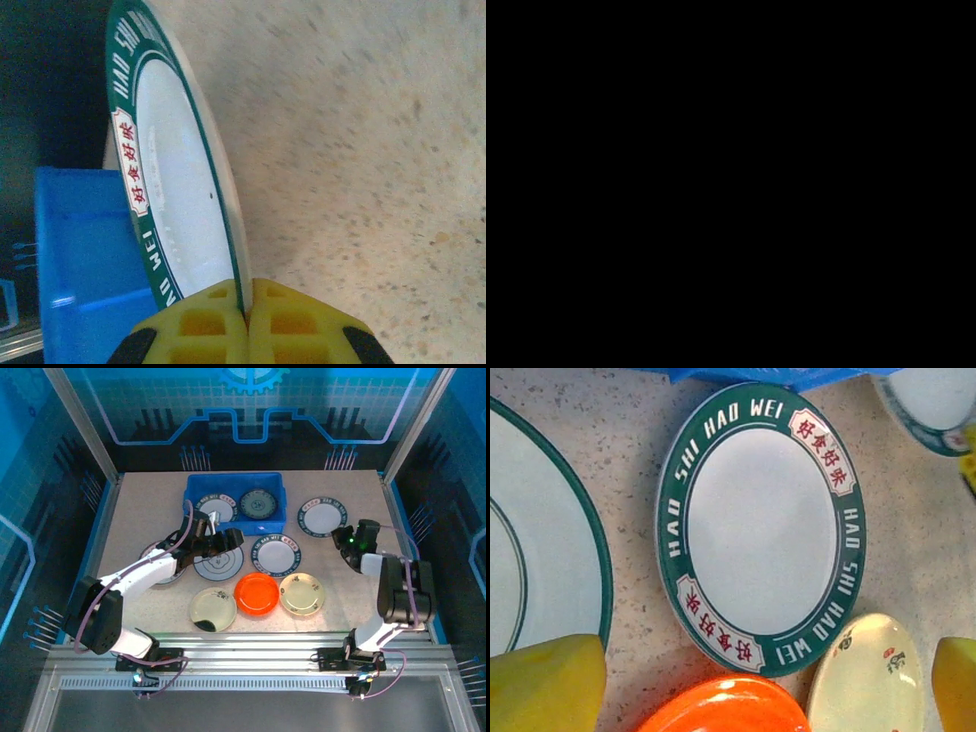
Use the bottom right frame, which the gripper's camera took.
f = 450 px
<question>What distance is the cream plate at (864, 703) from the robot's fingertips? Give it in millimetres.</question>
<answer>about 296mm</answer>
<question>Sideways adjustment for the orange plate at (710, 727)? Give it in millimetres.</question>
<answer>left 30mm</answer>
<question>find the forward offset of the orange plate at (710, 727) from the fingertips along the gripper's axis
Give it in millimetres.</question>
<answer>about 89mm</answer>
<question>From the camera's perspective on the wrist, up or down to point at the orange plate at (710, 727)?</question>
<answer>down</answer>
